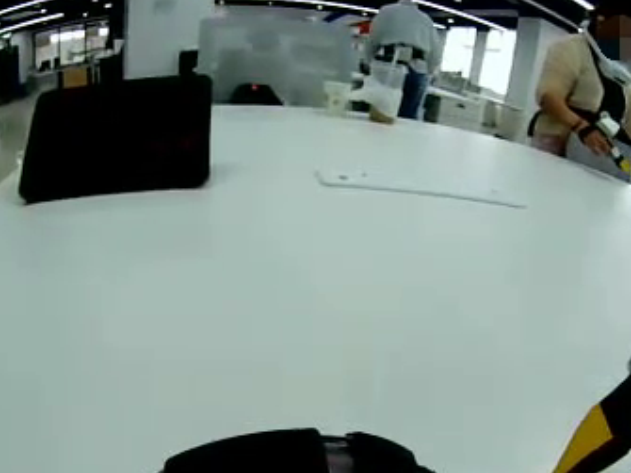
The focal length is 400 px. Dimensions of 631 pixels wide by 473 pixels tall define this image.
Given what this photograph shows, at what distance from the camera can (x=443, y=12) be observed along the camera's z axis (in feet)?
19.163

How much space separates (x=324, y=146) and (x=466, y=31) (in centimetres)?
665.4

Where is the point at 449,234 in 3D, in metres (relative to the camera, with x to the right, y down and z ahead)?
(0.142, -0.006, 0.409)

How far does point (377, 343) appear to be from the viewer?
9.58 inches

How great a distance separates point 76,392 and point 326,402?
137 millimetres

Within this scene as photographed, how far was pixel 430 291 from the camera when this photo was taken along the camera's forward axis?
30.5cm

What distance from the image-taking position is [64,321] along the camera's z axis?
0.726ft

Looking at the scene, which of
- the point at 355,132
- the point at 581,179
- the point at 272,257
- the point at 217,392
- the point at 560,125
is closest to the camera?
the point at 217,392

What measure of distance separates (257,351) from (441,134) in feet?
2.923

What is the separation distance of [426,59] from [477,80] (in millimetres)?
4054

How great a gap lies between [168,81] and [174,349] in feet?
1.150

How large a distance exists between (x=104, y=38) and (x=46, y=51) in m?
1.009

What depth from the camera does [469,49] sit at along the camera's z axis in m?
5.849

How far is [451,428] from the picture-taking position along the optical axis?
0.614 ft

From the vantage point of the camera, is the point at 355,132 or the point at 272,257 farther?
the point at 355,132

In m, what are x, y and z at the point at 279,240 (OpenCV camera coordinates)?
(-0.031, 0.003, 0.348)

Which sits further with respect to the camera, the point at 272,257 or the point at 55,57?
the point at 55,57

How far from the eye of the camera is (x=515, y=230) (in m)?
0.458

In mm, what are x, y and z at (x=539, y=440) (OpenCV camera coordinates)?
(132, 110, 181)

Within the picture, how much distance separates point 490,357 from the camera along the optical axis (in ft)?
0.798

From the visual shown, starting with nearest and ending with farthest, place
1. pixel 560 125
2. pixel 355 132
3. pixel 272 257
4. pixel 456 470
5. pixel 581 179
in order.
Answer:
pixel 456 470 < pixel 272 257 < pixel 355 132 < pixel 581 179 < pixel 560 125

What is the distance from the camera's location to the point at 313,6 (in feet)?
18.875

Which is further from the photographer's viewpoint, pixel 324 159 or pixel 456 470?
pixel 324 159
